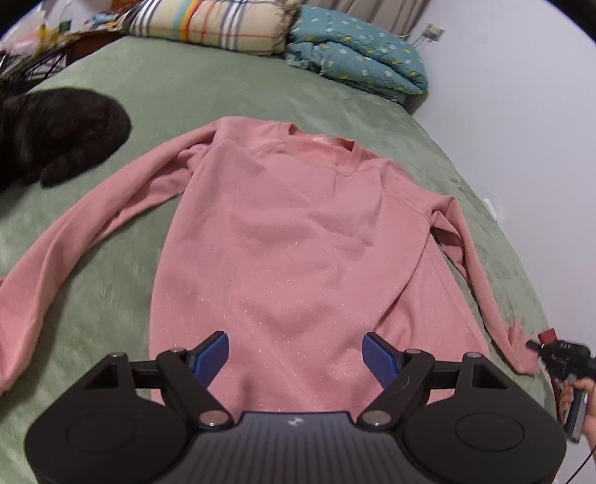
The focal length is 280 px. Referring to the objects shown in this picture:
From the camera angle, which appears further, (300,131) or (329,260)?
(300,131)

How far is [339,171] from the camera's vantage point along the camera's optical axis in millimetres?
449

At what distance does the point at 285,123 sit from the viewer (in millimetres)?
453

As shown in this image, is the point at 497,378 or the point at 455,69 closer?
the point at 497,378

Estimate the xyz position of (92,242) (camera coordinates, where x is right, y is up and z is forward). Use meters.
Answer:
(-0.202, 0.027, 0.222)

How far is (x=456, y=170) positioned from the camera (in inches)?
32.34

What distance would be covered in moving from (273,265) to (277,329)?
68mm

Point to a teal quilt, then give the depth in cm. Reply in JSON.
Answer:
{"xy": [353, 52], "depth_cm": 89.7}

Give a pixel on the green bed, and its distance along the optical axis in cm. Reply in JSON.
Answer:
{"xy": [209, 86], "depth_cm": 52.3}

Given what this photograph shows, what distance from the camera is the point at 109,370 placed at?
76 mm

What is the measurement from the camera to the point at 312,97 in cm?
68.8

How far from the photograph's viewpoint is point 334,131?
1.873 ft

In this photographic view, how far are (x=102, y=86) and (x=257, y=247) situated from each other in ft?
1.861

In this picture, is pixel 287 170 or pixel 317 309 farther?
pixel 287 170

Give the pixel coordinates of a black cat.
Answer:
(52,138)

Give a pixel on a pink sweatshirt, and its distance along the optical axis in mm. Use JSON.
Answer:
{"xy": [294, 238], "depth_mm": 305}

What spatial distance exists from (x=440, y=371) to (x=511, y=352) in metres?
0.412

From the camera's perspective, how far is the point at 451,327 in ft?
1.026

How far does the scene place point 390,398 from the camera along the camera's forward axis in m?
0.068

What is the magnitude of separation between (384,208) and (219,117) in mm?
338

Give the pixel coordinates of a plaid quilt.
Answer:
[213,19]

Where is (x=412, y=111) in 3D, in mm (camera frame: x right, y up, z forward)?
(601, 809, 1154)
